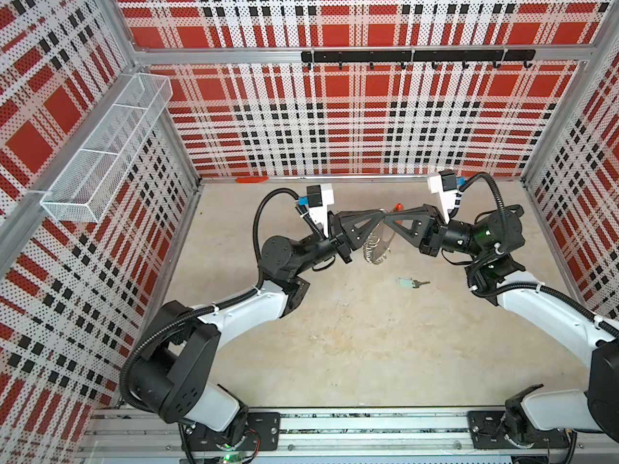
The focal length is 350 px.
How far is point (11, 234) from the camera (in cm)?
56.9
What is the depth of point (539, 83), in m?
1.012
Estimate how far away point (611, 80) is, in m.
0.896
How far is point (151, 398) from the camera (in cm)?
43.7
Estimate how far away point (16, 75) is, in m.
0.614
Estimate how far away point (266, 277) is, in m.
0.640
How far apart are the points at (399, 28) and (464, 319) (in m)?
0.766
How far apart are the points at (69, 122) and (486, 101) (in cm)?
106.4
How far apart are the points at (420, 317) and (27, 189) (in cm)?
87.5
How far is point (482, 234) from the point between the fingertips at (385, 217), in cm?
17.1
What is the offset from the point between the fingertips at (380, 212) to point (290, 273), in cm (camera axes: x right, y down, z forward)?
-16.6, 11.0, -2.2
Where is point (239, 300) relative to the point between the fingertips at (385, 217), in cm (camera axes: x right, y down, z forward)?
-23.9, 12.8, -10.5
